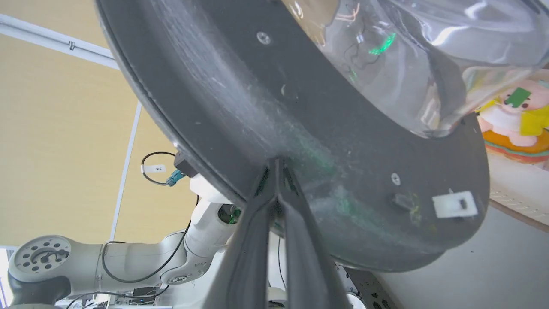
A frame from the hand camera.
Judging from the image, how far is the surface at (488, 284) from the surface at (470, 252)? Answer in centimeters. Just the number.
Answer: 6.6
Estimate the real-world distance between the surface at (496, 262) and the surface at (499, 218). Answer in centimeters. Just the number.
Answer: 9.3
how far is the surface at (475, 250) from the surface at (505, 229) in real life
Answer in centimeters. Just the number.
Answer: 7.7
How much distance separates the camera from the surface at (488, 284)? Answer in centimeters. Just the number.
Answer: 41.0
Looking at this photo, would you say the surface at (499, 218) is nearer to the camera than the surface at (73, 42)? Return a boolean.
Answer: True
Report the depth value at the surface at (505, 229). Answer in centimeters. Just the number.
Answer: 40.7
